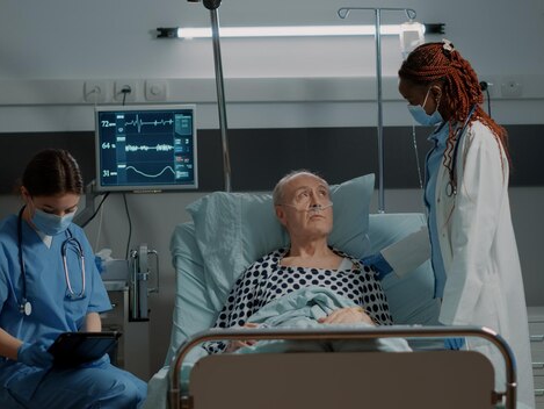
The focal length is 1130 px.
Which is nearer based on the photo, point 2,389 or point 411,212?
point 2,389

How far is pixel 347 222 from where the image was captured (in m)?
3.95

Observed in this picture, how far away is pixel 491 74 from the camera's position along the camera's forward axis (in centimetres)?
504

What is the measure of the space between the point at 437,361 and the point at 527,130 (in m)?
2.77

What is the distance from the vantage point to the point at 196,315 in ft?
12.5

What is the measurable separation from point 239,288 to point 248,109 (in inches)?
56.2

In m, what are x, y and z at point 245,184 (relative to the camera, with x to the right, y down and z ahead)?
(-0.12, -0.09, 5.03)

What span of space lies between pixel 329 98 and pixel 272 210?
113 cm

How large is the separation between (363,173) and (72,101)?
4.33 ft

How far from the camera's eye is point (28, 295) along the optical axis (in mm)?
3453

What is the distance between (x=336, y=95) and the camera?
5001 mm

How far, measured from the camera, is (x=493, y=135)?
3246 millimetres

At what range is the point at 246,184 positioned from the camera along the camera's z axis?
16.5ft

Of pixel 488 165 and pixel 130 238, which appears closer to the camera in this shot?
pixel 488 165

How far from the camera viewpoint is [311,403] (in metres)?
2.53

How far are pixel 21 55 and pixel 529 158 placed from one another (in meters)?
2.31

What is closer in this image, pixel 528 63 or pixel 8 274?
pixel 8 274

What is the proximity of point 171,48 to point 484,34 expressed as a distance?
4.59 feet

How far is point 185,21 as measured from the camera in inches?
196

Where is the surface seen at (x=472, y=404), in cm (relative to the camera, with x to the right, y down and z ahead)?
(45, 45, 252)

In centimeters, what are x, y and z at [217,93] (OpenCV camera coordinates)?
(-22, -44, 453)
